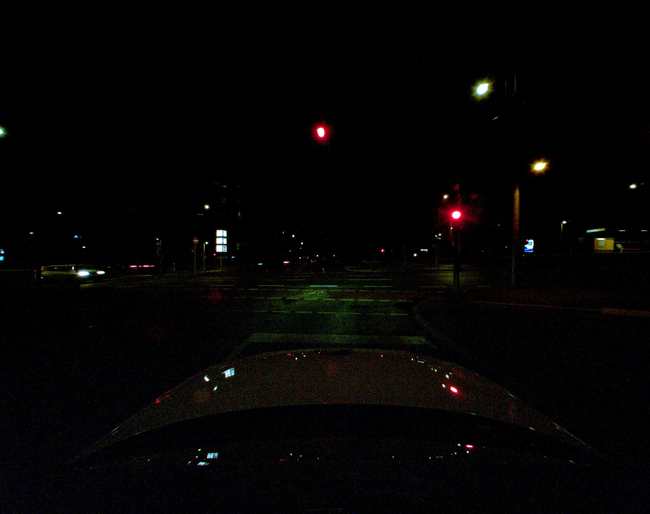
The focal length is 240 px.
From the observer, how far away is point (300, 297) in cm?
959

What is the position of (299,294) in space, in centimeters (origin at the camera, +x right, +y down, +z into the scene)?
(-129, 163, 1041)

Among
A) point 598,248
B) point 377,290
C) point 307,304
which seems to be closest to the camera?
point 307,304

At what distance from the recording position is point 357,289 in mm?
11822

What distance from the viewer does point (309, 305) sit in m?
7.95

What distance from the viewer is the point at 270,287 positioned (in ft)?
42.6

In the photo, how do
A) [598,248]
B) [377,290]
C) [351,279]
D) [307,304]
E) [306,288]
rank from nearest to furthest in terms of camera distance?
[307,304], [377,290], [306,288], [351,279], [598,248]

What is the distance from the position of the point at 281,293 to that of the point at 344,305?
3.65 m

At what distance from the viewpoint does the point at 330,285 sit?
13603mm

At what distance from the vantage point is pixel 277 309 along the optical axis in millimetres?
7237

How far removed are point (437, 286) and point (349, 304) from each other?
7098 millimetres

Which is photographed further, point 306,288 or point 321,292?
point 306,288

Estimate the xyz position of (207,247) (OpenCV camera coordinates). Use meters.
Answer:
(-29.82, -1.91, 59.36)

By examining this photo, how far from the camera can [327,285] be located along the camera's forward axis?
45.1 feet

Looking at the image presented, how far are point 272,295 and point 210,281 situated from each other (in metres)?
9.57

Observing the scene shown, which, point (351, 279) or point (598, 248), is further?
point (598, 248)

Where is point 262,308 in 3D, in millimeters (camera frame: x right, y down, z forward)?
(-2067, 1599, 7469)

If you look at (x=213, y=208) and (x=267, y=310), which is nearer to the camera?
(x=267, y=310)

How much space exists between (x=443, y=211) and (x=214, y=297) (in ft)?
161

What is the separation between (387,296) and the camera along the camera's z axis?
9929mm

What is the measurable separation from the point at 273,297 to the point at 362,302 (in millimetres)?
3461

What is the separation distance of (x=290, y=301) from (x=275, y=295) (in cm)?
140

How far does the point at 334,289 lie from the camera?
11.9 metres
